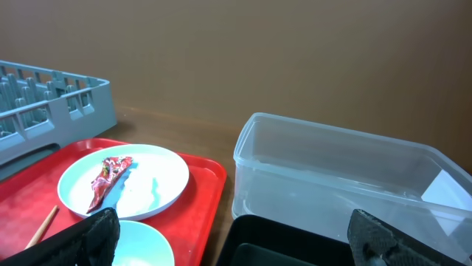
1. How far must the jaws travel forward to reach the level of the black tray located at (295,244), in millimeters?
136 mm
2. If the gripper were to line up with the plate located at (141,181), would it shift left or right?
left
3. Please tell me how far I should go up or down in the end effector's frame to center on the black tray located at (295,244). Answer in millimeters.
down by 172 mm
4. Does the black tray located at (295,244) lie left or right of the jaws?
right
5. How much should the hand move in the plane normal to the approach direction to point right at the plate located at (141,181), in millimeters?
left by 150 mm / down by 159 mm
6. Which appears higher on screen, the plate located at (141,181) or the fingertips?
the plate located at (141,181)
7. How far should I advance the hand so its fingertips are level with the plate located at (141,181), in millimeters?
243 mm
